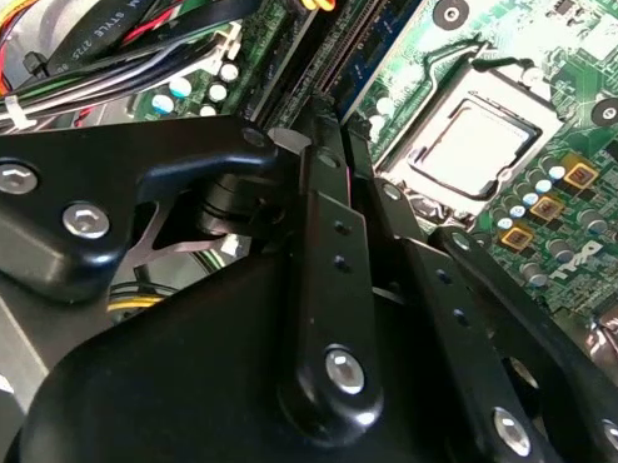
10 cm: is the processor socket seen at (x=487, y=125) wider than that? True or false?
false
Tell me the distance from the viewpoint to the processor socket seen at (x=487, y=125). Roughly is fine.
0.18 m.
